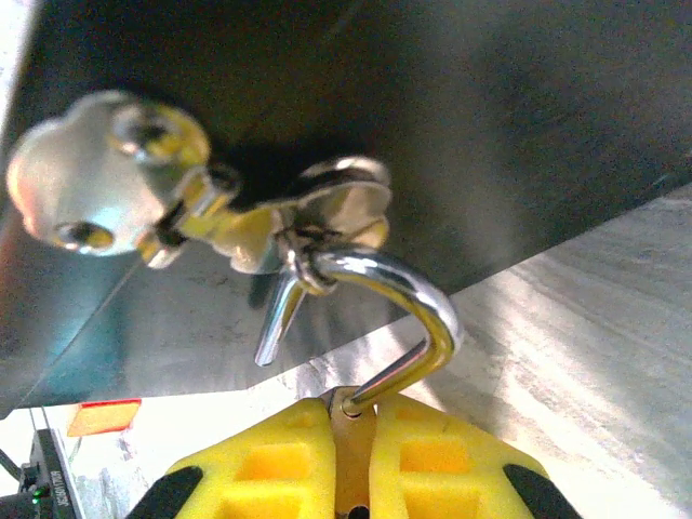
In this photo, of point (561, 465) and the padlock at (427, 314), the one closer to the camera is the padlock at (427, 314).
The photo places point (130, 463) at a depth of 23.3 centimeters.
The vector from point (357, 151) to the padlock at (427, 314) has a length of 2.2 centimeters.
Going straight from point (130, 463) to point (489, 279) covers 23.3 centimeters.
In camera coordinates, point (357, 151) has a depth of 4.7 centimeters.
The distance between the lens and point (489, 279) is 9.4 centimeters.
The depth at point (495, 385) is 8.9 centimeters.
